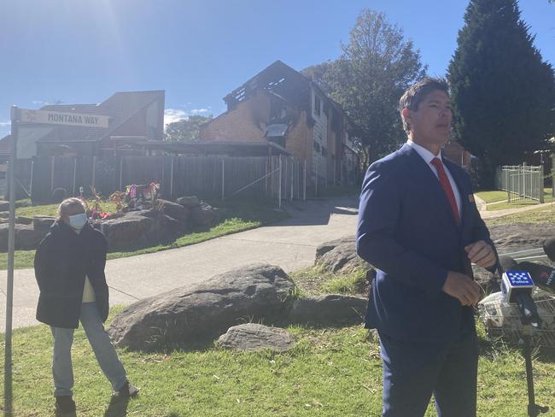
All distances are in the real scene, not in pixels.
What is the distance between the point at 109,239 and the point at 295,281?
22.1 ft

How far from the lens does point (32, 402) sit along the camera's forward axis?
389 cm

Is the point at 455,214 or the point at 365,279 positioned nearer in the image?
the point at 455,214

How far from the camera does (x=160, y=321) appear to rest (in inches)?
199

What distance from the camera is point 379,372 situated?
13.5 feet

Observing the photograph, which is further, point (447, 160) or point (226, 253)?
point (226, 253)

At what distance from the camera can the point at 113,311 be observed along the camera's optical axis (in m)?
6.73

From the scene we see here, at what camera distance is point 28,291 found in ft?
27.0

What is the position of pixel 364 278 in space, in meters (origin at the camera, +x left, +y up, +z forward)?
(-1.08, -0.88, 6.28)

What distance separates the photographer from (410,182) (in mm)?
2086

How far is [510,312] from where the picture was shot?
177 inches

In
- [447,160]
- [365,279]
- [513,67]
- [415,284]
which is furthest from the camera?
[513,67]

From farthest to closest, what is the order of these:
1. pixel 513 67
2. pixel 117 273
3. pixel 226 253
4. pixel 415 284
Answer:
pixel 513 67, pixel 226 253, pixel 117 273, pixel 415 284

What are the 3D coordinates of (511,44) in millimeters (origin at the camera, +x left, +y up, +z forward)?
(-12675, 8875, 27234)

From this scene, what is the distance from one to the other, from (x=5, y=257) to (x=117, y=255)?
262cm

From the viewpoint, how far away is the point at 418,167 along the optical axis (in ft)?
7.04

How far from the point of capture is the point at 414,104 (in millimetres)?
2248

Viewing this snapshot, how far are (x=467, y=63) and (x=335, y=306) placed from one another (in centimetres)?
2658

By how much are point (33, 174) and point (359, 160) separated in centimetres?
3024

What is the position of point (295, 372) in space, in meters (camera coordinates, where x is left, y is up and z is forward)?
(-0.15, -1.37, 4.19)

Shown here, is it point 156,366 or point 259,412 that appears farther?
point 156,366

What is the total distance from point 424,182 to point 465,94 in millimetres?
28714

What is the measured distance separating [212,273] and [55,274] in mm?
5442
